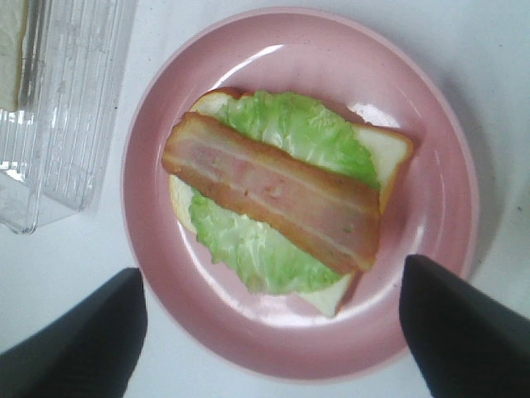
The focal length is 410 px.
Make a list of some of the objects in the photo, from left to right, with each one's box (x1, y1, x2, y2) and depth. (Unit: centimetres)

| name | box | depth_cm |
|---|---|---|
| clear plastic container | [0, 0, 136, 233] | 33.5 |
| pink plate | [123, 8, 478, 379] | 21.7 |
| bacon strip | [162, 112, 379, 274] | 21.5 |
| bread slice | [169, 88, 412, 317] | 20.9 |
| green lettuce leaf | [190, 91, 379, 294] | 23.5 |

